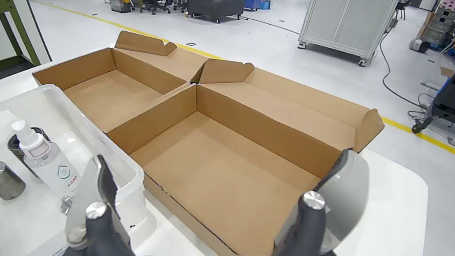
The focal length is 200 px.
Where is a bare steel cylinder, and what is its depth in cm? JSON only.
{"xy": [3, 182], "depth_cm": 27.4}
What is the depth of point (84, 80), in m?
0.546
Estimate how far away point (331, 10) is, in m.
2.394
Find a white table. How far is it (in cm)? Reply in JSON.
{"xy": [393, 195], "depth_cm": 32.5}
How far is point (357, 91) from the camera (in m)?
1.918
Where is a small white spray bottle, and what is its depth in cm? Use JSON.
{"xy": [46, 163], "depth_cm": 23.8}
